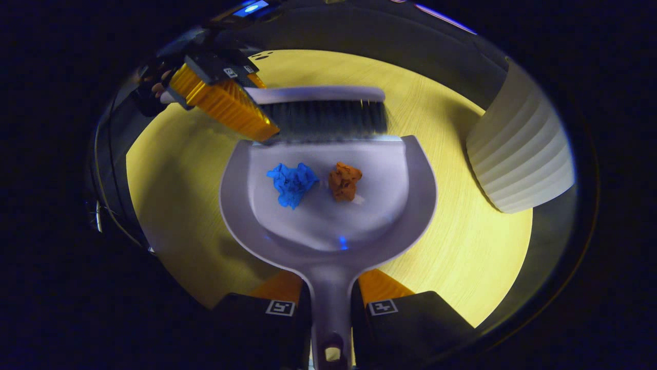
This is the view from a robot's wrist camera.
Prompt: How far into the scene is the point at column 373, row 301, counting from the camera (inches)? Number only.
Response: 2.6

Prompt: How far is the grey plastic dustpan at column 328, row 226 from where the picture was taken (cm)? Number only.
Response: 14.9

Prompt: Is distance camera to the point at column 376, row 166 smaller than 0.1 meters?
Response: no

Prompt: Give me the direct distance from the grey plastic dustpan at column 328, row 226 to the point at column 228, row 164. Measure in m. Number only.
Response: 0.122

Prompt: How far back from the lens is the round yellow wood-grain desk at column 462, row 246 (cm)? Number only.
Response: 13.5

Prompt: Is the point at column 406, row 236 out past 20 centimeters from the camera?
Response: no

